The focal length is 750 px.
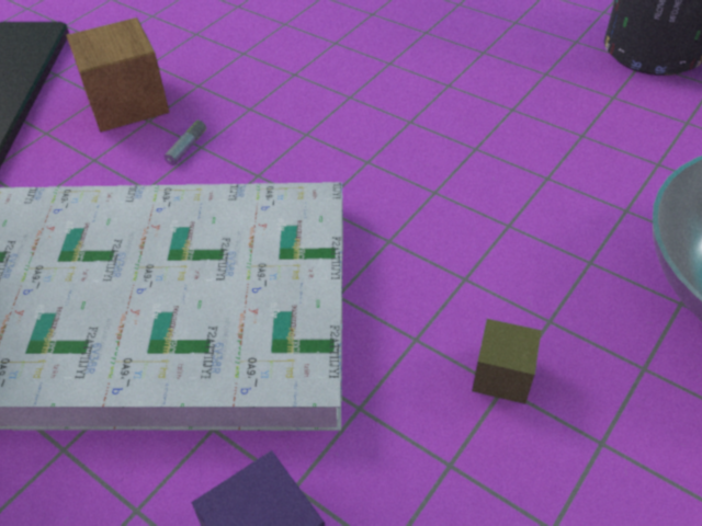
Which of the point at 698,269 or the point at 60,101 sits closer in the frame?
the point at 698,269

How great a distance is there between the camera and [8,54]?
62.9 cm

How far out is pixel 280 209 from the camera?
47.8cm

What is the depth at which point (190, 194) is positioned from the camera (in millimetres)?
489

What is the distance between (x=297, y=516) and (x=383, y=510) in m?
0.062

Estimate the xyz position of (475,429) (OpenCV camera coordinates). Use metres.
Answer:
(0.066, 0.088, 0.400)

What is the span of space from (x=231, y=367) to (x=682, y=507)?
0.236 m

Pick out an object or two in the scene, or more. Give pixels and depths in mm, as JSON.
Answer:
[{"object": "book", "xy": [129, 312], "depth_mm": 424}, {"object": "cube", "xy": [119, 73], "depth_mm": 545}, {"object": "block", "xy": [507, 361], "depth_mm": 394}, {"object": "battery", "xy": [184, 143], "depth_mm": 549}]

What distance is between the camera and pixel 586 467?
1.265ft

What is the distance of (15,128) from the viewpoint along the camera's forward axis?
0.568m

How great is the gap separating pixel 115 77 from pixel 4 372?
24.8 centimetres

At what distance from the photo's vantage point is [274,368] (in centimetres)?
39.7

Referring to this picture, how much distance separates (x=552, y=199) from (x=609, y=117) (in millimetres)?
106

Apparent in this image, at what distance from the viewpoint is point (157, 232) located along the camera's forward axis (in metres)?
0.466

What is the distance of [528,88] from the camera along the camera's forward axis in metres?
0.602

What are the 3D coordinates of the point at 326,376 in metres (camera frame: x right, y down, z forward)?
(-0.013, 0.060, 0.394)
